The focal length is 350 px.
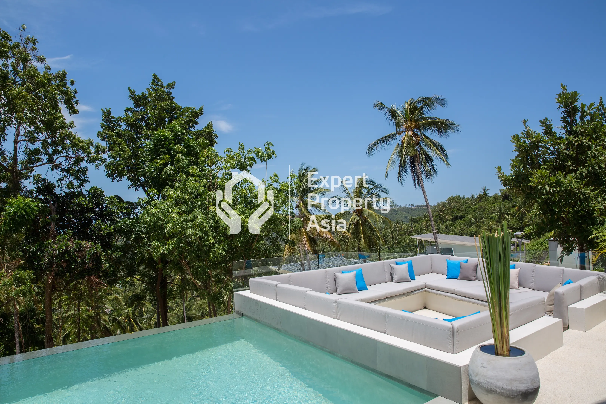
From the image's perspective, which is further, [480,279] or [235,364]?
[480,279]

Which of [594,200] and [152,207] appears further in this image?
[152,207]

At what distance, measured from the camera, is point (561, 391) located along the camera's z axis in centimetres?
252

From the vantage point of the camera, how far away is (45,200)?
363 inches

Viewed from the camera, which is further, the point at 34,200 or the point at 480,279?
the point at 34,200

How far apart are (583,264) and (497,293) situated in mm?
5166

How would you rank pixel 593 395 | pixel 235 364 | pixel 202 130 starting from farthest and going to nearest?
pixel 202 130, pixel 235 364, pixel 593 395

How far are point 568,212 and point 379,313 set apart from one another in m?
5.39

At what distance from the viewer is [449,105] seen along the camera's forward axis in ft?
41.4

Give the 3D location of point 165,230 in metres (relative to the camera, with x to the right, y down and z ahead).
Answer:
(-3.25, 0.68, 8.37)

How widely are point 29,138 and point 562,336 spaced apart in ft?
38.5

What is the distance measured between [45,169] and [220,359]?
28.9 ft

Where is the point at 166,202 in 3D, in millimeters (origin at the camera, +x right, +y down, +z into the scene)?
(-3402, 2, 8820)

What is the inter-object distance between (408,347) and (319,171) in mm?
12394

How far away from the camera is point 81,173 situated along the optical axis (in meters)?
9.91

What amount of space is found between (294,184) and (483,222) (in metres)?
26.3

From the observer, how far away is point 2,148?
9.12 m

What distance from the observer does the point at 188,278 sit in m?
11.7

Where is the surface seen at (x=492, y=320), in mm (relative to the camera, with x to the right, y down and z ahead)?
(1262, 789, 2350)

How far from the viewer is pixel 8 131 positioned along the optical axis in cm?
911

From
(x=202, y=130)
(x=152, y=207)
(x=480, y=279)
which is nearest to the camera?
(x=480, y=279)

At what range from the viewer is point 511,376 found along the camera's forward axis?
215 cm

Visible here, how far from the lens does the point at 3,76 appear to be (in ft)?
29.2
